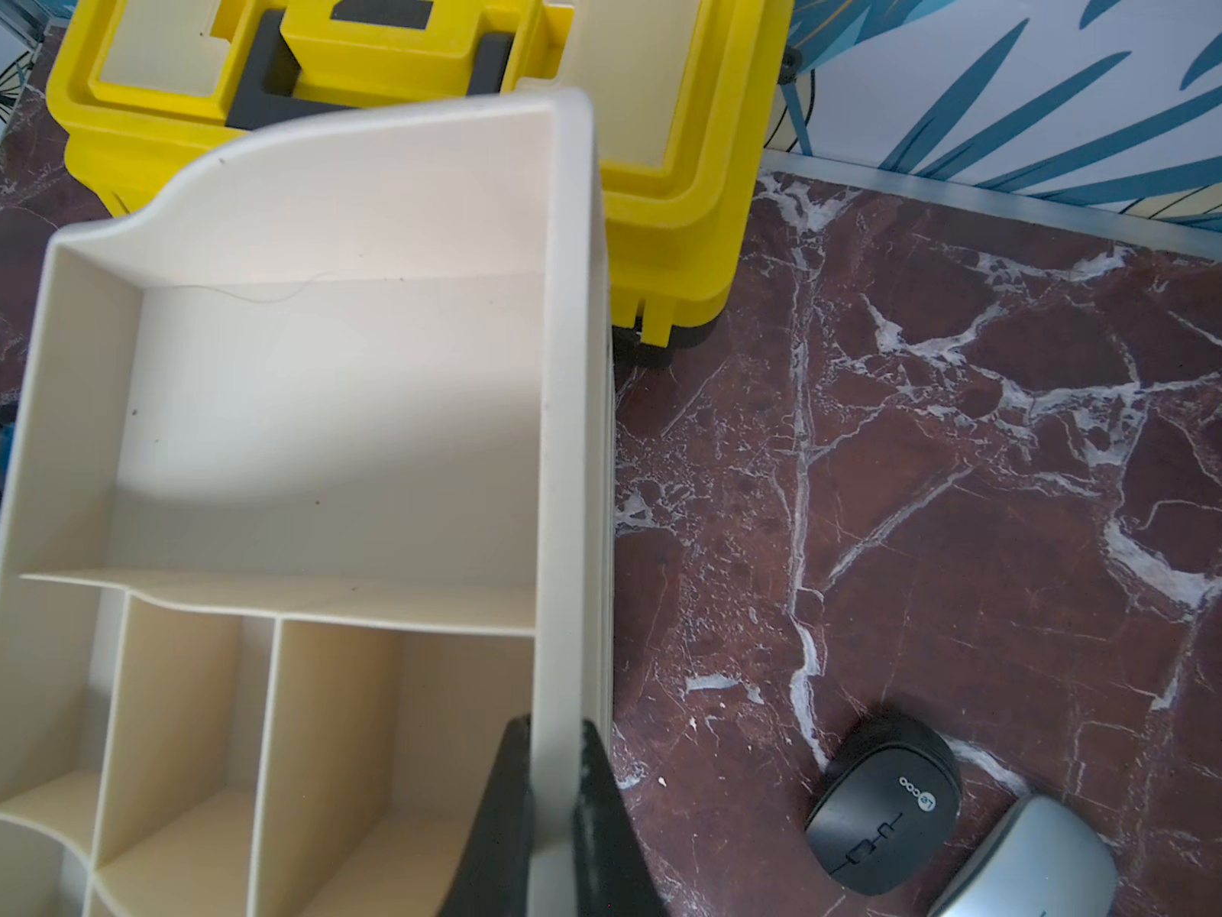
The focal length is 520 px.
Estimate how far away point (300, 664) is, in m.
0.125
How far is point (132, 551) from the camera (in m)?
0.164
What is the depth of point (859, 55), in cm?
32.3
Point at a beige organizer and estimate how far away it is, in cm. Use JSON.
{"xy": [220, 536], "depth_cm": 16.0}
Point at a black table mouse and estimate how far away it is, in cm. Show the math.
Pixel: (882, 819)
Opposite edges: (836, 880), (934, 733)
Span in pixels = √((934 − 836)² + (880 − 733)²) = 177 px
Real span ≈ 9.9 cm
Distance = focal length × real span ÷ span in pixels = 520 × 9.9 ÷ 177 = 29.1 cm
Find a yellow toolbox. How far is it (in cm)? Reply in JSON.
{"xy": [174, 74], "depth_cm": 25.1}
